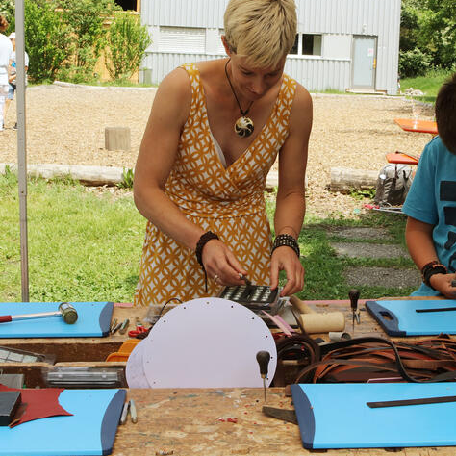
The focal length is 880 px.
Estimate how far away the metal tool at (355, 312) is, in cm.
246.1
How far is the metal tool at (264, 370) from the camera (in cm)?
172.4
